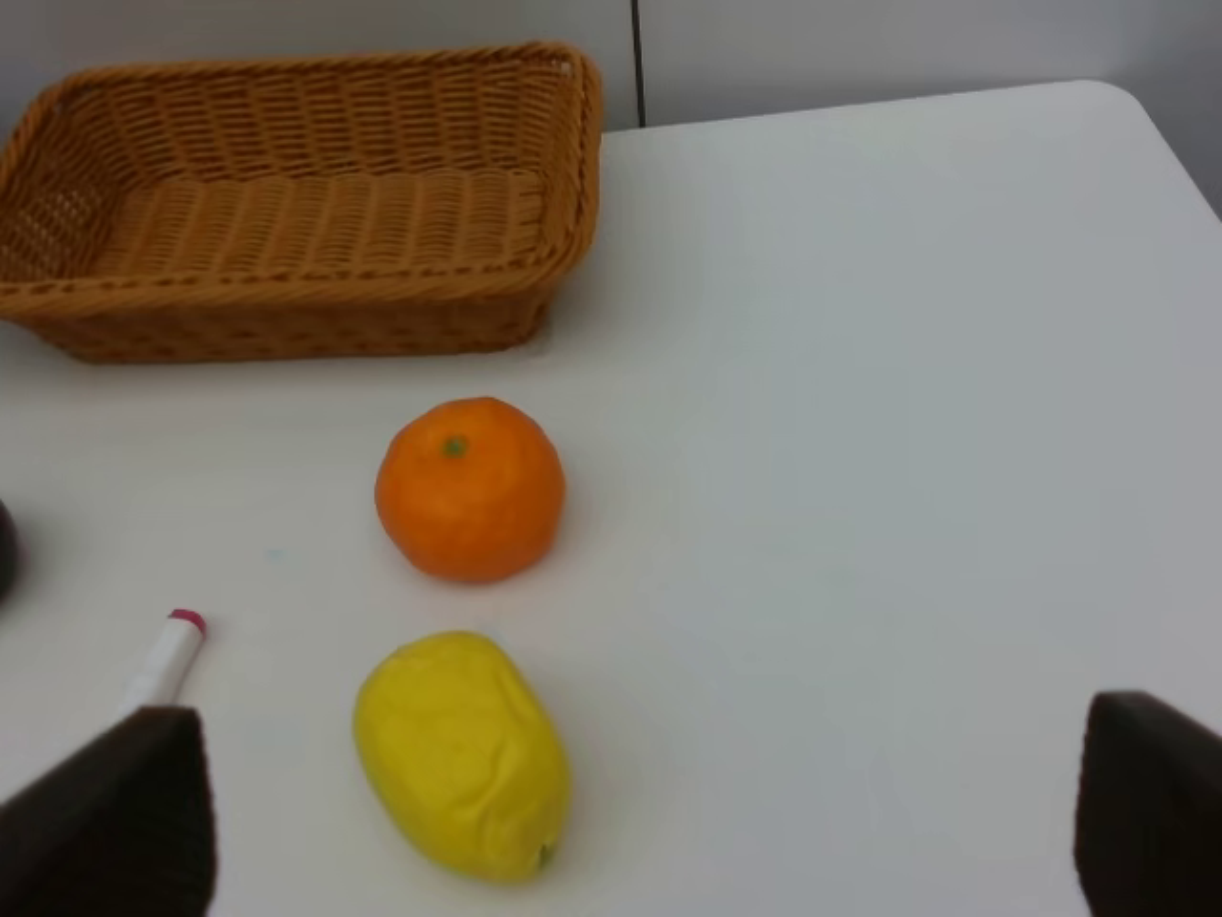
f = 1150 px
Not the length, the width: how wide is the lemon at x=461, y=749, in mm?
55 mm
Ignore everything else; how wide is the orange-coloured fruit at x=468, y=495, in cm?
6.9 cm
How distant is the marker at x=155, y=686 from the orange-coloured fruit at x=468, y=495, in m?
0.134 m
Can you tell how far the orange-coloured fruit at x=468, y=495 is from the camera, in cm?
41.5 cm
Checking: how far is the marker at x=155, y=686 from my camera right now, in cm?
42.2 cm
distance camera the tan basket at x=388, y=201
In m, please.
0.630 m
